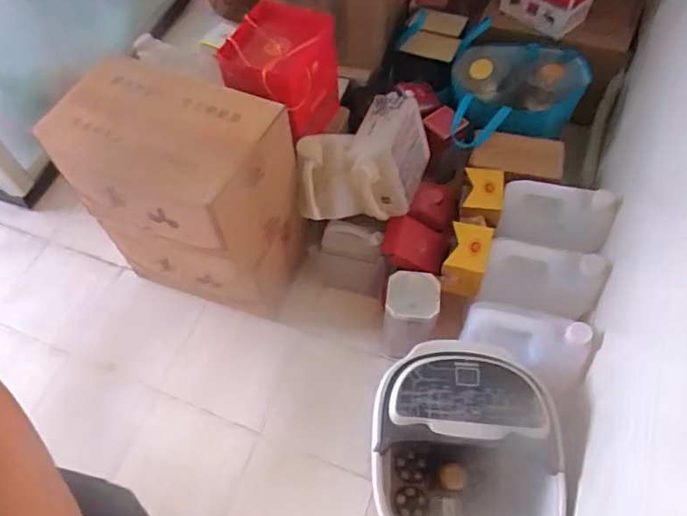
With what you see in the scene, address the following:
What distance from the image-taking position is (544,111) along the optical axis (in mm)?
1484

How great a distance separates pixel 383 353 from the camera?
1.31 meters

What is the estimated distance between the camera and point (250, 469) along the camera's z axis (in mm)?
1209

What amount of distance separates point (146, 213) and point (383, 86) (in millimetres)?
798

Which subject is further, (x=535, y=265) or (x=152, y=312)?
(x=152, y=312)

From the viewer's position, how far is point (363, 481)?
1.19 m

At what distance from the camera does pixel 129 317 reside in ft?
4.55

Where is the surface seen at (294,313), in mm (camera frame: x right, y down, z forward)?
(-136, 149, 1361)

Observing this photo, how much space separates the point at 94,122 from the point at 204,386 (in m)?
0.70

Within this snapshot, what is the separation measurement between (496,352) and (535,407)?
109mm

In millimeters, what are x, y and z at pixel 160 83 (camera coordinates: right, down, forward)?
(-402, -379, 1096)

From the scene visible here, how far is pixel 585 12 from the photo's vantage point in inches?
58.65

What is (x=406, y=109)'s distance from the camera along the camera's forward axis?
1.22 m

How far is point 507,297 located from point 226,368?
0.71 m

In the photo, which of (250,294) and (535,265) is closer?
(535,265)

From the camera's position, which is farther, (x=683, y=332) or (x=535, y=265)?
(x=535, y=265)

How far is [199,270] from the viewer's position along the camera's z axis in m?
1.22

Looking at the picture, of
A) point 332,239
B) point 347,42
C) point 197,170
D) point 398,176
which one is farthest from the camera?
point 347,42

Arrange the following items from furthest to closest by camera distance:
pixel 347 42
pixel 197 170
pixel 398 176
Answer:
pixel 347 42 → pixel 398 176 → pixel 197 170

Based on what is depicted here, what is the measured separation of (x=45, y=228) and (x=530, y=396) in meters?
1.44

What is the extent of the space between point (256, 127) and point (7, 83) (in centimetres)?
93.8

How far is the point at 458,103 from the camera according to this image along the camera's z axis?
4.766 ft

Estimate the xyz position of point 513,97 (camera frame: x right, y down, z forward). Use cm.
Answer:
(43.8, -42.1, 144.6)
